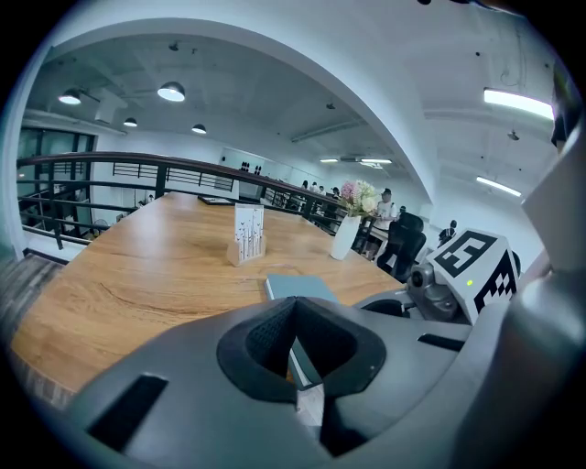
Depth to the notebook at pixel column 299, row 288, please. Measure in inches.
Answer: 11.3 in.
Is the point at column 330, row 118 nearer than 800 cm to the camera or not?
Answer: Yes.
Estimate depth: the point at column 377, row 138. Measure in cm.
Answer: 333.3 cm.
